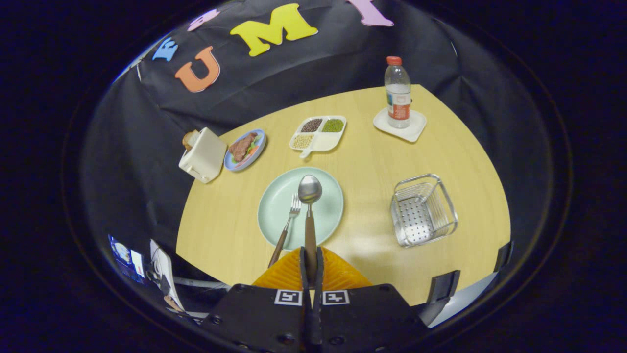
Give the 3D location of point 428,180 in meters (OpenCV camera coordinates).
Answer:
(0.229, 0.000, 0.270)

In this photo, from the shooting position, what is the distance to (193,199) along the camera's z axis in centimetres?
55.1

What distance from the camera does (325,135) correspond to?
1.427 ft

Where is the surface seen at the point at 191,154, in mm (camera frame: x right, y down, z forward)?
(-452, -105, 423)

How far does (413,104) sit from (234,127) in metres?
0.983

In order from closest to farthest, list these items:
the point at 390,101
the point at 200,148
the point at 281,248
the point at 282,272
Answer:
the point at 282,272
the point at 281,248
the point at 390,101
the point at 200,148

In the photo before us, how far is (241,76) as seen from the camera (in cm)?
56.4

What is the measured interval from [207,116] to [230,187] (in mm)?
696

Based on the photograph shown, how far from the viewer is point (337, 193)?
0.317 metres

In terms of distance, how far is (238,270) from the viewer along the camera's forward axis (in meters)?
0.297

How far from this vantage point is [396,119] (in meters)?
0.344

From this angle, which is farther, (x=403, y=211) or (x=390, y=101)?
(x=390, y=101)

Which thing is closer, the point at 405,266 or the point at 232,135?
the point at 405,266

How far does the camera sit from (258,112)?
2.587 ft

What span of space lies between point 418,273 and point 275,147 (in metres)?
0.551

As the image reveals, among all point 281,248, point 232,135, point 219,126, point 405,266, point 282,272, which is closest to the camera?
point 282,272

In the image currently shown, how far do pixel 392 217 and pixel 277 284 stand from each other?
0.242m

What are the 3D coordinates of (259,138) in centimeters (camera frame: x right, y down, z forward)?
(-22.3, -18.0, 55.5)

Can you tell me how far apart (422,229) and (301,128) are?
0.476 metres

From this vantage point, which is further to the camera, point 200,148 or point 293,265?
point 200,148

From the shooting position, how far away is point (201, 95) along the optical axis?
1.943 ft

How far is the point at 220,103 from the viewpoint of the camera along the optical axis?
2.253 feet

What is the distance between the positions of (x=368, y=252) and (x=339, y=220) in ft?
0.288
